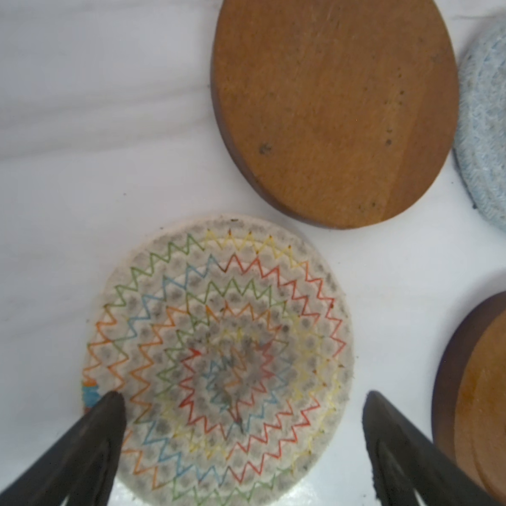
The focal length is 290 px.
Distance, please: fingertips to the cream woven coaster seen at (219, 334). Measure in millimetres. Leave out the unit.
24

